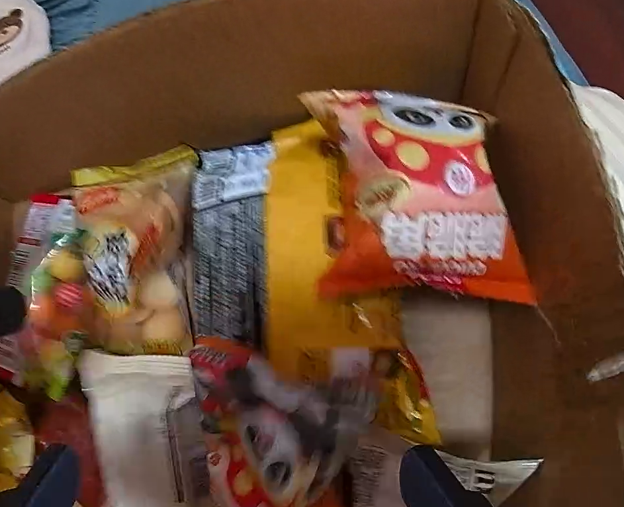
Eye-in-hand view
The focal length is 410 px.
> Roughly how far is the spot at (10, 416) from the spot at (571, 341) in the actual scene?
Roughly 26.3 cm
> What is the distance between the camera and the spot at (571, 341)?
Roughly 11.3 cm
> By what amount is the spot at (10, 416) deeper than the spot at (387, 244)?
Roughly 3.7 cm
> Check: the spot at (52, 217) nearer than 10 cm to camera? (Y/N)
N
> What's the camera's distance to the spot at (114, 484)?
Roughly 14.9 cm
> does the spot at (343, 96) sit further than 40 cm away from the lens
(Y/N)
N
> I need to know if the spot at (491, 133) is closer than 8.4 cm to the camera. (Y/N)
N
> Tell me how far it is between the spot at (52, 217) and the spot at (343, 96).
Roughly 19.8 cm
